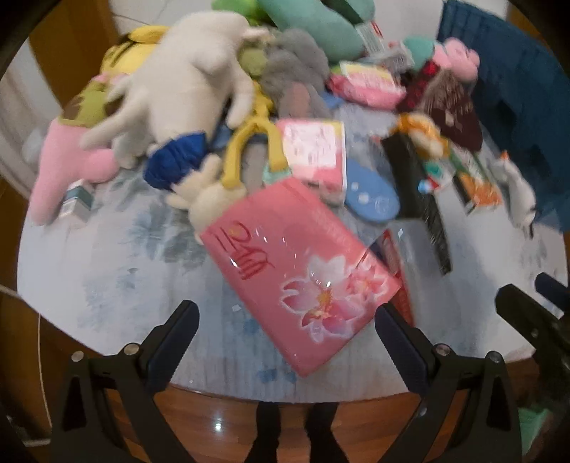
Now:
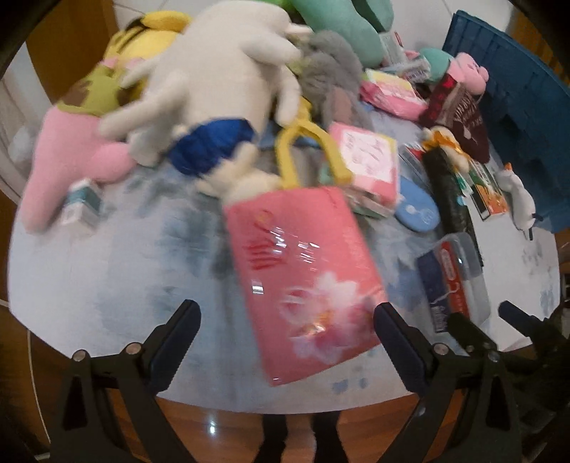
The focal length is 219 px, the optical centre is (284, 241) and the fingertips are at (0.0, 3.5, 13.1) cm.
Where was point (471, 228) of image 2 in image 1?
[435, 218]
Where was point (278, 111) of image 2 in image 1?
[229, 114]
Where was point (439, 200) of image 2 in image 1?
[402, 189]
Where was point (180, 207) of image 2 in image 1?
[149, 202]
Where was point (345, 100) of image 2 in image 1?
[304, 94]
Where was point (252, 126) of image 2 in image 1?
[199, 131]
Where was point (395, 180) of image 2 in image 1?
[341, 166]
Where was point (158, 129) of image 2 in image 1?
[131, 137]
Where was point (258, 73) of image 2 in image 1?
[205, 82]
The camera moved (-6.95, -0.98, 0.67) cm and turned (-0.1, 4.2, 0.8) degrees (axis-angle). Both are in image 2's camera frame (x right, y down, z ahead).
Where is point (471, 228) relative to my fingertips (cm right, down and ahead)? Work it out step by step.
Match in image 1: (435, 218)
Lens distortion: too large to triangulate
Depth ≈ 16.5 cm
Right of the camera ≈ 19.4 cm
Down from the camera ≈ -1.3 cm
From the fingertips = (right, down, depth) - fingertips = (19.4, -1.3, 16.5) - (0.0, 3.5, 13.1) = (19.4, -4.8, 3.4) cm
Between the fingers? no
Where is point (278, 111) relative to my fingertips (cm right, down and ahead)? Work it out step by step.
Match in image 1: (229, 114)
Lens distortion: too large to triangulate
Depth ≈ 19.1 cm
Right of the camera ≈ -0.6 cm
Down from the camera ≈ -12.9 cm
From the fingertips = (right, down, depth) - fingertips = (-0.6, -12.9, 19.1) - (0.0, 3.5, 13.1) = (-0.6, -16.4, 6.0) cm
Between the fingers? no
